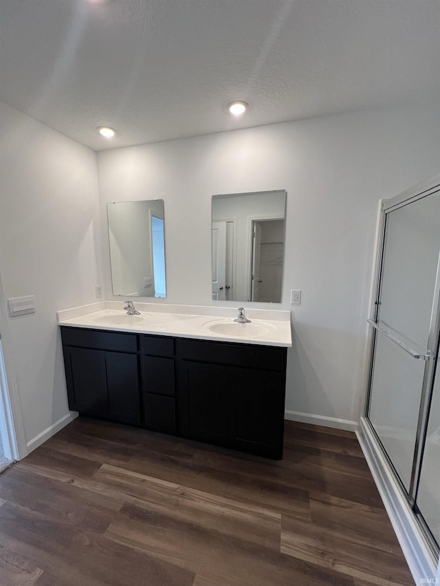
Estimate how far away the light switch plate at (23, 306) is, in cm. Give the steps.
Opposite edges: (8, 308), (35, 304)
True size ≈ 18.9 cm
Size in pixels = √((35 − 8)² + (308 − 304)²) = 27 px
Focal length ≈ 250 px
Distance from the camera = focal length × true size / size in pixels = 250 × 18.9 / 27 = 175.0 cm
